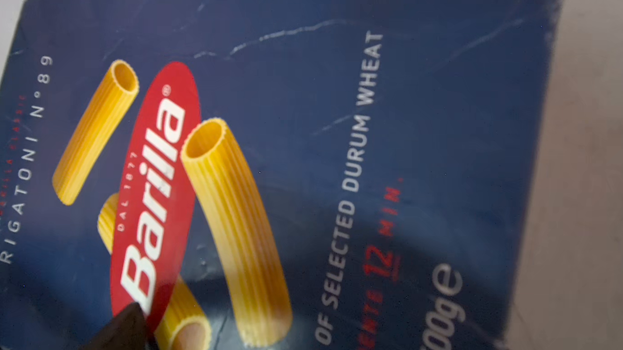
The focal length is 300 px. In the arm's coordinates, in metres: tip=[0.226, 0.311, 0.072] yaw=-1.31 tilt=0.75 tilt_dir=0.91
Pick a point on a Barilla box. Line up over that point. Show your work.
Barilla box: at (258, 157)
Where the gripper would land: (281, 318)
Gap right in the picture ≈ 0.001 m
Gap up in the picture ≈ 0.045 m
Picture right, in the arm's axes = (cos(yaw), sin(yaw)) = (cos(-1.31), sin(-1.31)) = (0.258, -0.966)
Picture up, in the arm's axes = (-sin(yaw), cos(yaw)) = (0.966, 0.258)
Move = gap right * picture right + gap up * picture up = 0.001 * (0.258, -0.966) + 0.045 * (0.966, 0.258) = (0.044, 0.011) m
Target = tip + move = (0.226, 0.311) + (0.044, 0.011) = (0.270, 0.322) m
Length of the move = sqrt(0.044^2 + 0.011^2) = 0.045 m
Lined up before the move (within 0.02 m)? 0.045 >= 0.02, so no
